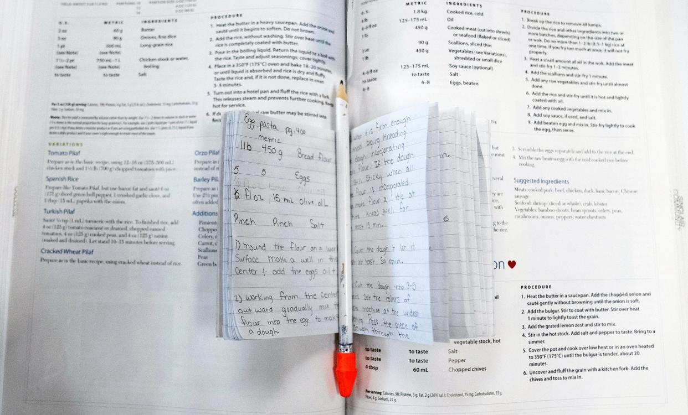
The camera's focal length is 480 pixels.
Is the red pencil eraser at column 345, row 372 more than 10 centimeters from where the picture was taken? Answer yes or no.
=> yes
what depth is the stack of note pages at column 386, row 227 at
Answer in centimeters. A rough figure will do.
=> 26 centimeters
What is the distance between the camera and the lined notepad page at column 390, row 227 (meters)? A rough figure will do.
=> 0.26 meters
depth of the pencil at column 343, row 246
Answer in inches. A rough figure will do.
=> 11 inches
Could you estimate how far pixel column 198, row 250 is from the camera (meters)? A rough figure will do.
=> 0.28 meters
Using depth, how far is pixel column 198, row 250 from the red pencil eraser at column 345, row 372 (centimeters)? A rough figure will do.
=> 11 centimeters
